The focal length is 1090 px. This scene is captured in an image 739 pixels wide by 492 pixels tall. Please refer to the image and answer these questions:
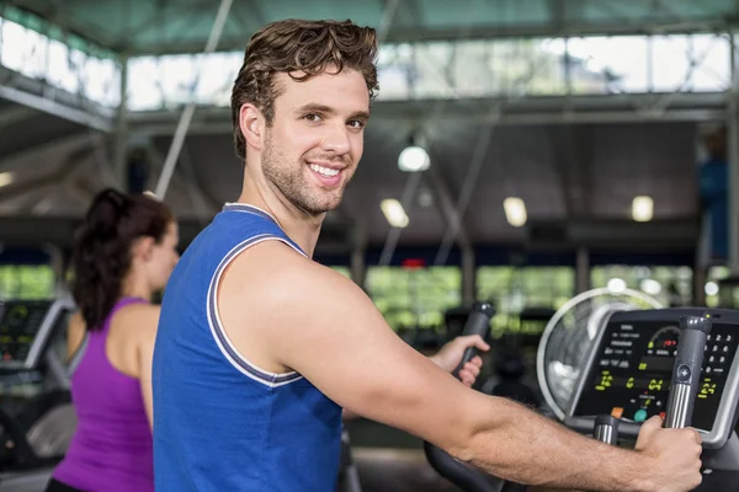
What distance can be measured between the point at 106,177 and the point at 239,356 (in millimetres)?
17945

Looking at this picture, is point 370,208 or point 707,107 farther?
point 370,208

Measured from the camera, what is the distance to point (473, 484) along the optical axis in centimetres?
191

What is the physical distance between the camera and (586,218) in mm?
17656

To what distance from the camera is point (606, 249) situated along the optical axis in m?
18.2

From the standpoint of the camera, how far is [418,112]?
1670 cm

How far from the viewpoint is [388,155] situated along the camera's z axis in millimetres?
18312

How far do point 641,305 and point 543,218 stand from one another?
15.2 meters

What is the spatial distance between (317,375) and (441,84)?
50.9 feet

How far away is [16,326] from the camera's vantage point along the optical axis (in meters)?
4.61

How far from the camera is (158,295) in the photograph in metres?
17.5

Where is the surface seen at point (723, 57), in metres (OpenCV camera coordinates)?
(4.99, -2.66, 15.41)

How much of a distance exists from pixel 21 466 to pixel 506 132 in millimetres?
13773

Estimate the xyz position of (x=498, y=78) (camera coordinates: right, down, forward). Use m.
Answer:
(1.90, -2.48, 16.12)

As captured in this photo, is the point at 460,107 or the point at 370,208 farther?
the point at 370,208

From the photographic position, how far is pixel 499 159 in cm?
1803

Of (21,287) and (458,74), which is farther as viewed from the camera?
(21,287)

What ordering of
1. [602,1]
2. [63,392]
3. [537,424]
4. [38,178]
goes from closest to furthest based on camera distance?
1. [537,424]
2. [63,392]
3. [602,1]
4. [38,178]

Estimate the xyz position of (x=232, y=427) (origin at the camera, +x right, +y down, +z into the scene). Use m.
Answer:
(-0.16, 0.22, 1.31)

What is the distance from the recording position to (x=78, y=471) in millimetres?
2395

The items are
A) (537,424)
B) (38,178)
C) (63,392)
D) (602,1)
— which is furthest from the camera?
(38,178)

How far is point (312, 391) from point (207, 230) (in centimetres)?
25

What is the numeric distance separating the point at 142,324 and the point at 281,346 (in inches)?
48.2
